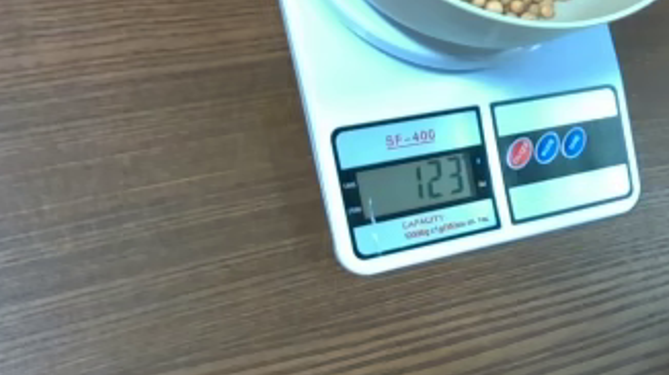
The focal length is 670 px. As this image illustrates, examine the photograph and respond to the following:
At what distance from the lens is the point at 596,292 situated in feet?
1.007

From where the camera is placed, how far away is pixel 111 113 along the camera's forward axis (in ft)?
0.943

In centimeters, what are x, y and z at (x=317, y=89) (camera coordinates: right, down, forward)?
(-0.6, -4.0, 28.0)

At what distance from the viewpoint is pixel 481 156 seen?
0.290 meters

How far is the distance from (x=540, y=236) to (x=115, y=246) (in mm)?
184

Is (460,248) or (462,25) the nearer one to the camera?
(462,25)

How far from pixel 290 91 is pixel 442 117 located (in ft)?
0.220

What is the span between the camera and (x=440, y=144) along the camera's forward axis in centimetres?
28.6

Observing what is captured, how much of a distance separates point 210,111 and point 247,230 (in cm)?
5.2

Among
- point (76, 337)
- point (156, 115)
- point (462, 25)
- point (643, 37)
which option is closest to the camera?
point (462, 25)

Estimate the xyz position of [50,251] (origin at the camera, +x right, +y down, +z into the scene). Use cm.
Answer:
(-10.6, 2.5, 27.5)

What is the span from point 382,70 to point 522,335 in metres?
0.135

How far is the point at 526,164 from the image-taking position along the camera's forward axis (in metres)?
0.294

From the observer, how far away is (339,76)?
281 millimetres

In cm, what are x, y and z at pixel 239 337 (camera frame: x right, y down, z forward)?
(-3.7, 6.1, 27.9)

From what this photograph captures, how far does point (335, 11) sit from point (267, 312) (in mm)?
127

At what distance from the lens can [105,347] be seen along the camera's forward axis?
0.271m

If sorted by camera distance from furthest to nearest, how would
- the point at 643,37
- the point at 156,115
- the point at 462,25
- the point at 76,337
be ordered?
the point at 643,37, the point at 156,115, the point at 76,337, the point at 462,25

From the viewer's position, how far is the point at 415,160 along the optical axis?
0.933ft

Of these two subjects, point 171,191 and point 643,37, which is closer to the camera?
point 171,191

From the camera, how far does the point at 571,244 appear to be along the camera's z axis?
30.9 cm

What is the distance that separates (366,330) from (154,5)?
16.3 cm
